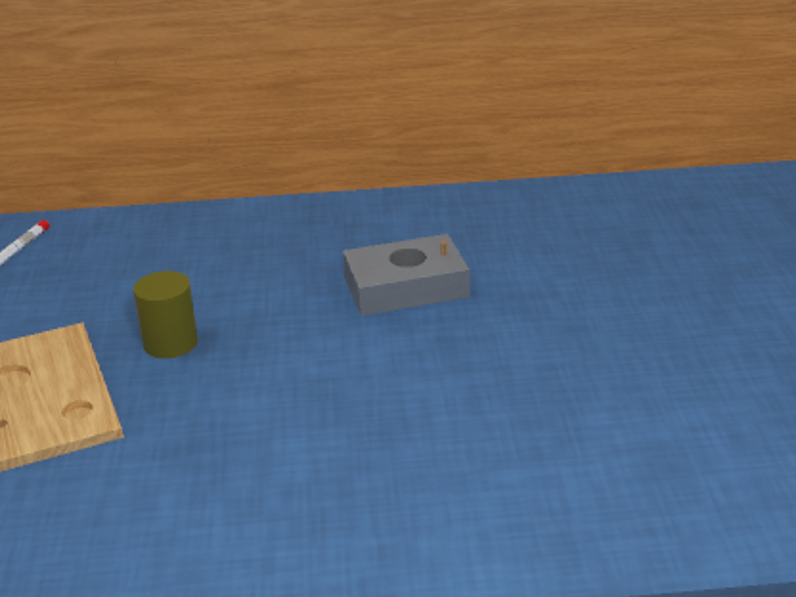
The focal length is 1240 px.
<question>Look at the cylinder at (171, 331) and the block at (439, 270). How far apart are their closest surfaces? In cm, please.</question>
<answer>12.0</answer>
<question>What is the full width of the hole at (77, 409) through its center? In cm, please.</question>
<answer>2.0</answer>
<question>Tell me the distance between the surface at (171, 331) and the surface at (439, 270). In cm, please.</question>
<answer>20.1</answer>
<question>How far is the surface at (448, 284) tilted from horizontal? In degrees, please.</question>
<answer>89</answer>
